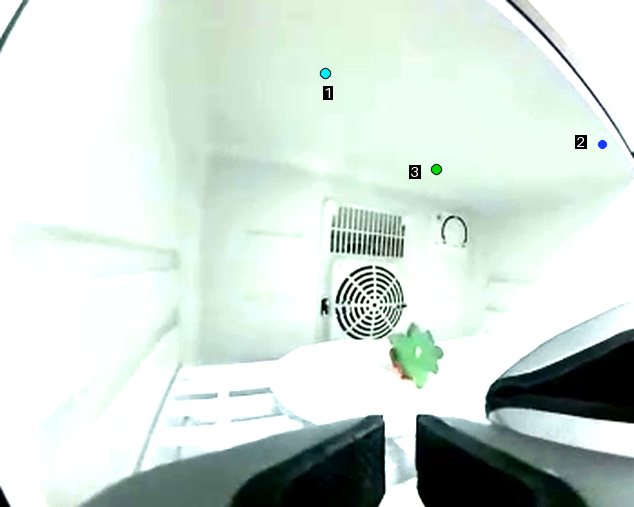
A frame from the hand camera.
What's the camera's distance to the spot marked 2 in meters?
0.124 m
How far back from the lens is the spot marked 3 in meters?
0.226 m
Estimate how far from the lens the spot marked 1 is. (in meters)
0.132 m
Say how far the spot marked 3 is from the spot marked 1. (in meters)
0.140 m
